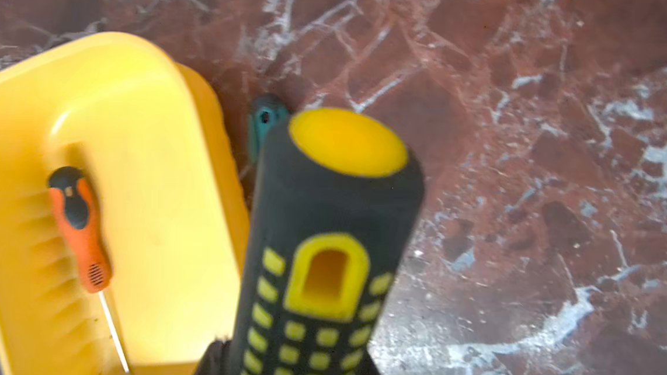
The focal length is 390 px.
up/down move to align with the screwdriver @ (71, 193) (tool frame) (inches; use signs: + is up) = -2.6
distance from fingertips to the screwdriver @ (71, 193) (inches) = 8.7
